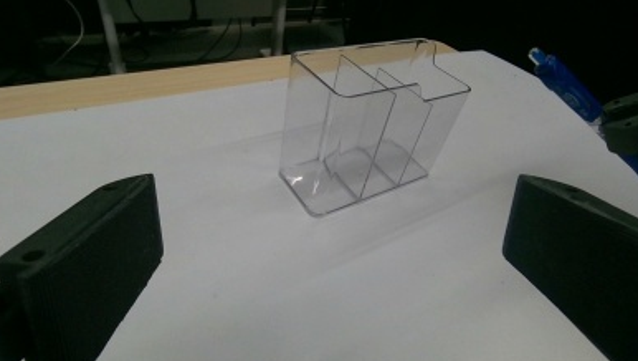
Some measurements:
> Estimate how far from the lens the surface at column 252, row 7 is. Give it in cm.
approximately 159.8 cm
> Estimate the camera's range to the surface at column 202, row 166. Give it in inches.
approximately 11.4 in
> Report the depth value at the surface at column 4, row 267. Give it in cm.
approximately 5.2 cm
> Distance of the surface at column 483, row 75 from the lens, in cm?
approximately 51.9 cm
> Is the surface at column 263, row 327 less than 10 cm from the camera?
no
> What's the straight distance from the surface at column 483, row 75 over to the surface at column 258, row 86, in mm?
approximately 329 mm
